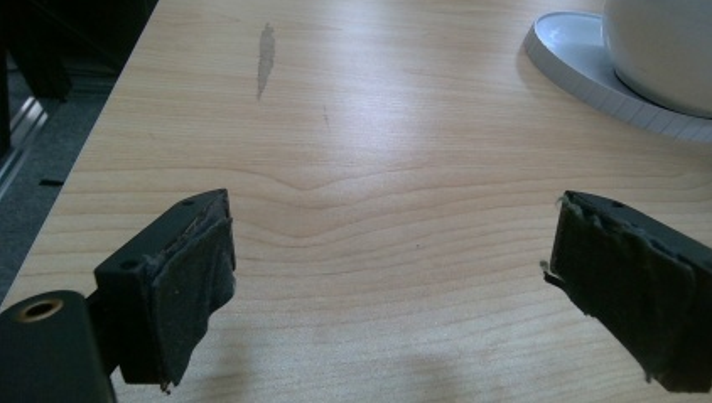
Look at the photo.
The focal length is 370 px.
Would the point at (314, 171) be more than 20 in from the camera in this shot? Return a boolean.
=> false
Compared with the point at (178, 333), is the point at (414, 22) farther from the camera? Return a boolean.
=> true
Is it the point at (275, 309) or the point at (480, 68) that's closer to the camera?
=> Pretty sure it's the point at (275, 309).
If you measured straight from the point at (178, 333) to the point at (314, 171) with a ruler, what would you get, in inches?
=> I get 4.1 in.
